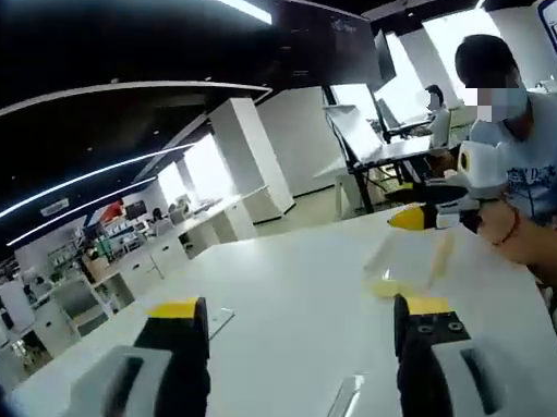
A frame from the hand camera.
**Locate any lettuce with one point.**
No lettuce in view, so I can't say.

